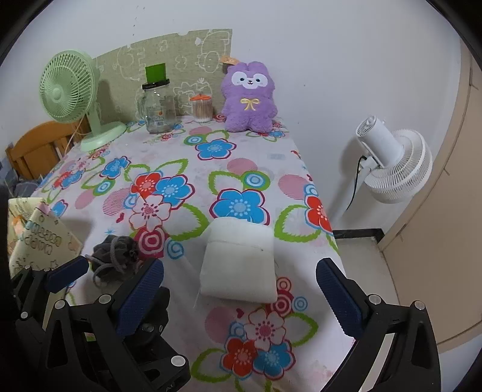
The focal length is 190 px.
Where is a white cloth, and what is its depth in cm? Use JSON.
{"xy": [238, 264], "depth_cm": 17.0}
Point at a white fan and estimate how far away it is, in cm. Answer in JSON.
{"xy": [395, 170], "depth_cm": 39.5}
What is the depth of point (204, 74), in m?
0.434
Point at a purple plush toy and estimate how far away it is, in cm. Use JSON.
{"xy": [248, 86], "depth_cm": 37.6}
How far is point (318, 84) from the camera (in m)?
0.444
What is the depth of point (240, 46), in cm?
37.4
